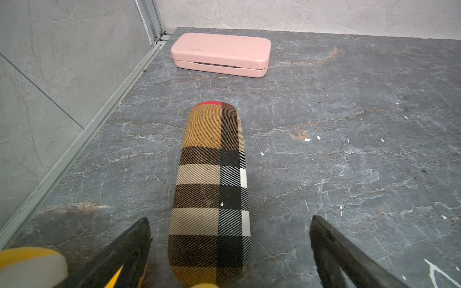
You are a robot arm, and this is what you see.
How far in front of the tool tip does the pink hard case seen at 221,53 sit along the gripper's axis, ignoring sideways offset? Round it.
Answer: 21 cm
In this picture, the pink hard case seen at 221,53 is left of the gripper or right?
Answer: left
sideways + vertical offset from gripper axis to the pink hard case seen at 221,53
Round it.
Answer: left by 1 cm; up by 8 cm
